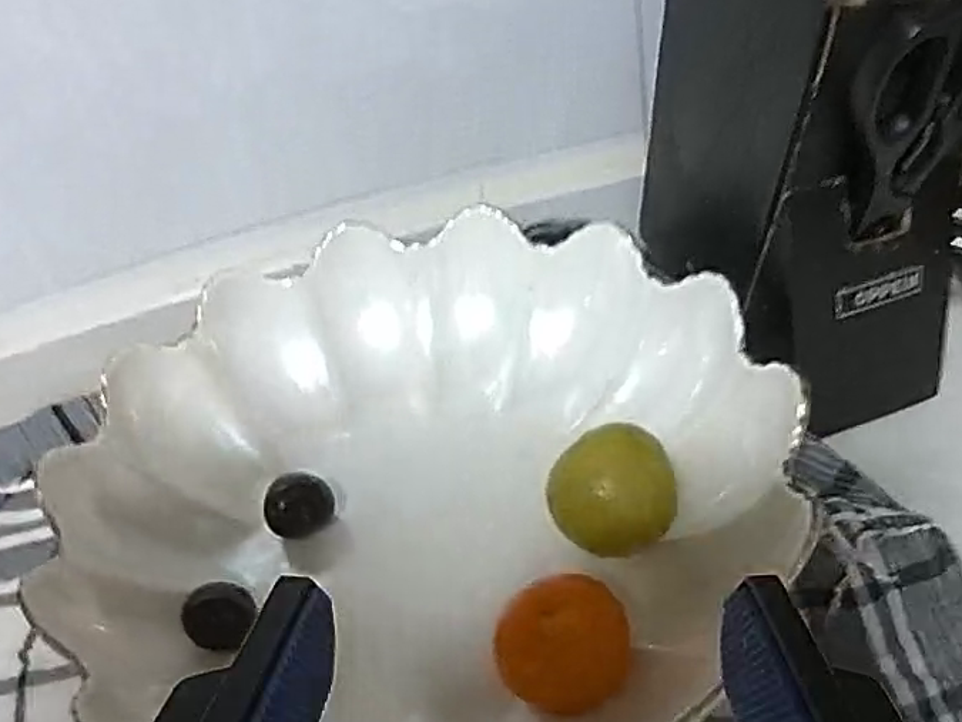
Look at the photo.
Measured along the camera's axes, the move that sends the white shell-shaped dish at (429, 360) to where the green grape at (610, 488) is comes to 7.3 cm right, 4.3 cm down and 10.3 cm back.
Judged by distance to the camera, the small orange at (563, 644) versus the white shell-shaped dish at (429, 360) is closer.
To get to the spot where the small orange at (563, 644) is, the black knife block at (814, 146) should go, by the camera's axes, 8.5 cm left, 15.9 cm down and 1.7 cm back.
